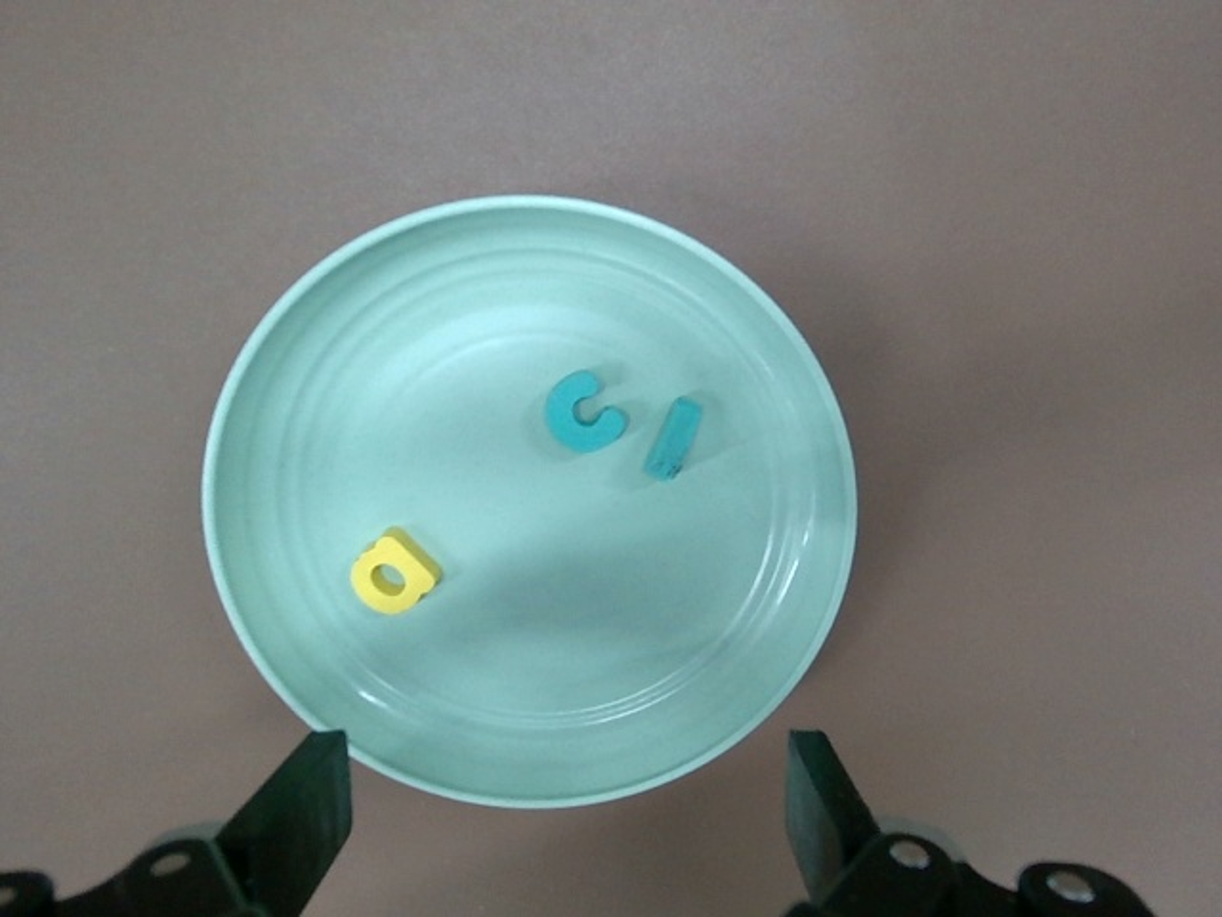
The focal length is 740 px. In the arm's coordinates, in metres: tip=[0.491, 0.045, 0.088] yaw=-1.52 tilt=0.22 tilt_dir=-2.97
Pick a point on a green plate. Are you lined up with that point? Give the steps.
Green plate: at (617, 621)
Spot straight below the gripper: (578, 568)
Offset right in the picture ≈ 0.013 m
Offset up in the picture ≈ -0.020 m
Picture right, in the arm's axes = (cos(yaw), sin(yaw)) = (cos(-1.52), sin(-1.52)) = (0.051, -0.999)
Picture up, in the arm's axes = (-sin(yaw), cos(yaw)) = (0.999, 0.051)
Move = offset right * picture right + offset up * picture up = 0.013 * (0.051, -0.999) + (-0.020) * (0.999, 0.051) = (-0.019, -0.014) m
Goal = tip + move = (0.491, 0.045) + (-0.019, -0.014) = (0.472, 0.031) m
Length of the move = sqrt((-0.019)^2 + (-0.014)^2) = 0.024 m
Lined up (within 0.02 m)? 0.024 >= 0.02, so no
